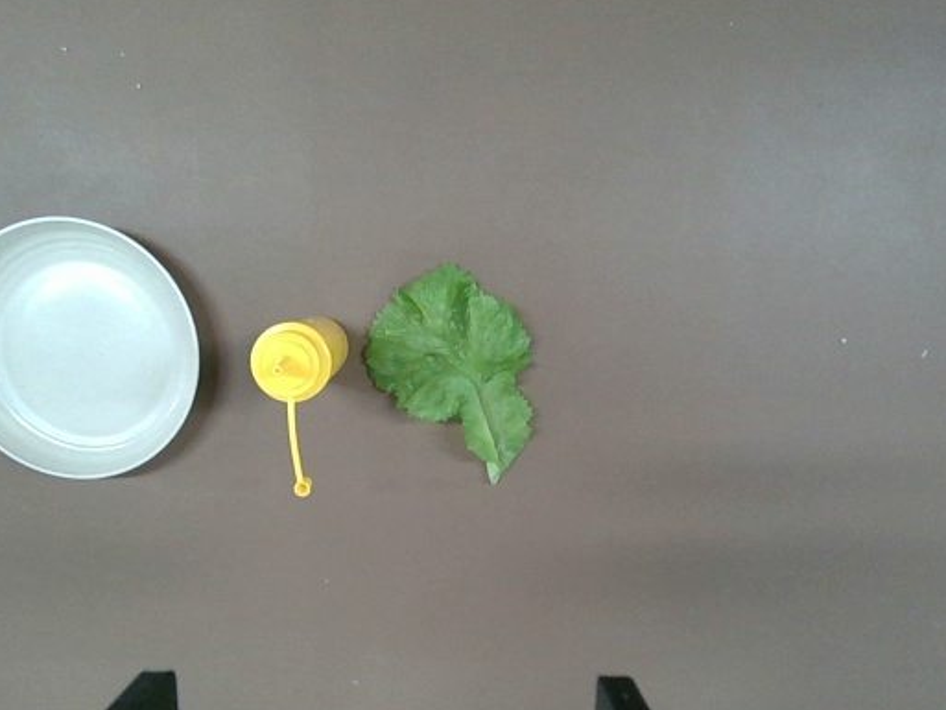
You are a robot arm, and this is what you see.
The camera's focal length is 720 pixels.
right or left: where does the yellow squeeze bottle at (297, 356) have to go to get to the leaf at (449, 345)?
Right
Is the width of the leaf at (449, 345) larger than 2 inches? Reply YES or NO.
YES
